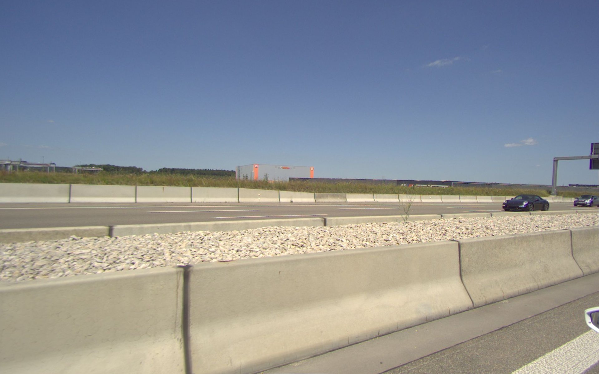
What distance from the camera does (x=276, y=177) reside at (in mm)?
30262

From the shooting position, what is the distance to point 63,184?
18.5 meters

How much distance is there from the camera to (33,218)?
1084cm

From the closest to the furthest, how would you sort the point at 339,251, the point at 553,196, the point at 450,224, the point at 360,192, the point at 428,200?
the point at 339,251 < the point at 450,224 < the point at 360,192 < the point at 428,200 < the point at 553,196

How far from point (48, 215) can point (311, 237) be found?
12761 mm

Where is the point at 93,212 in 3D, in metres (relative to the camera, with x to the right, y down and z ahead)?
(-8.98, 0.97, 13.22)

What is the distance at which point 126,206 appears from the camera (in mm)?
16929

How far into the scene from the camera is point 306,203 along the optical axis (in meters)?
24.7

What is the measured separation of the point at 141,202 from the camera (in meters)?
19.6

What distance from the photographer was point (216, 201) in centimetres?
2242

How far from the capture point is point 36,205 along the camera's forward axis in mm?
16249

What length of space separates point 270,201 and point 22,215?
15.2m

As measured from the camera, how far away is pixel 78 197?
1880 centimetres

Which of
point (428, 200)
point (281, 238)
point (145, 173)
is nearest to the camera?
point (281, 238)

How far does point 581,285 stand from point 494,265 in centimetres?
179

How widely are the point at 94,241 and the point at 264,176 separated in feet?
84.7

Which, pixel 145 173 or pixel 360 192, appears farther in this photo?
pixel 360 192

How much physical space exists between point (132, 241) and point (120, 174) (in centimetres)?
2257

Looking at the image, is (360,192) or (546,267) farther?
(360,192)

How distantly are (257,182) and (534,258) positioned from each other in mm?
24505

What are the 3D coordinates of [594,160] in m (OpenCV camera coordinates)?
(48.25, -4.56, 50.59)

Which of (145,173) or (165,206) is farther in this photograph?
(145,173)

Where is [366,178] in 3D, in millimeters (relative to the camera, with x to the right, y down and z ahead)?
(7539, -1173, 35938)
